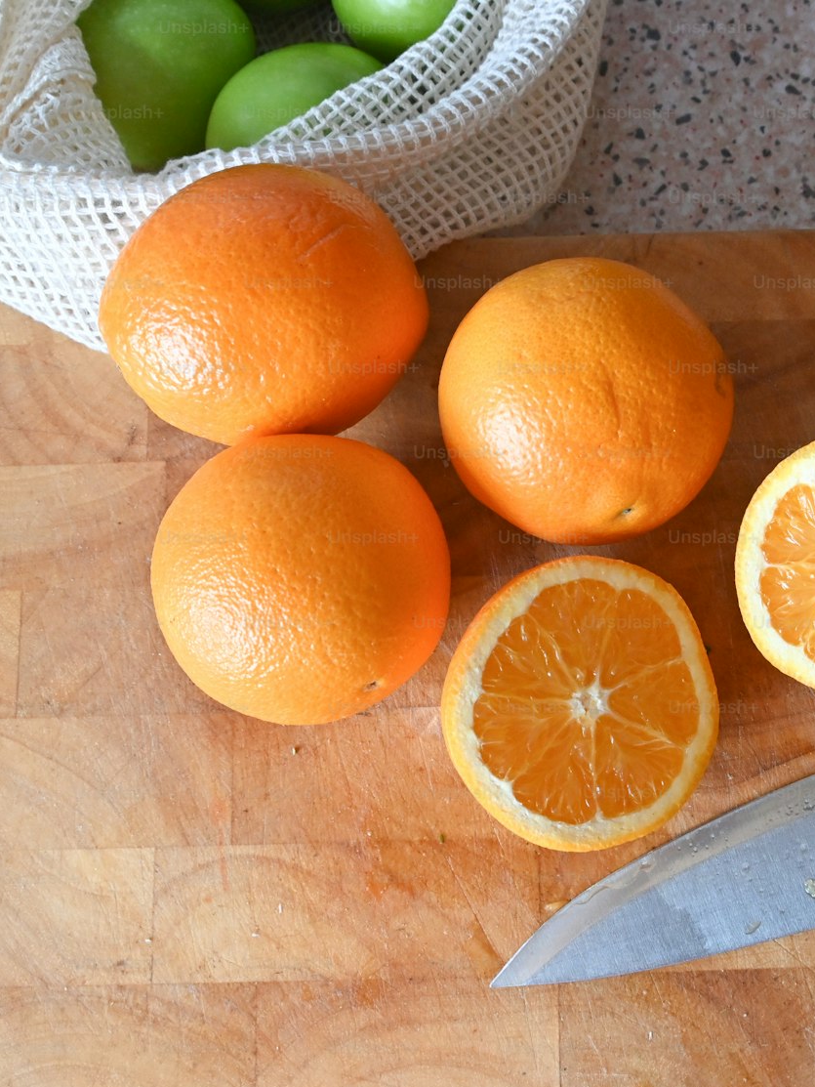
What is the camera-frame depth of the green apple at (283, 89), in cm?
75.5
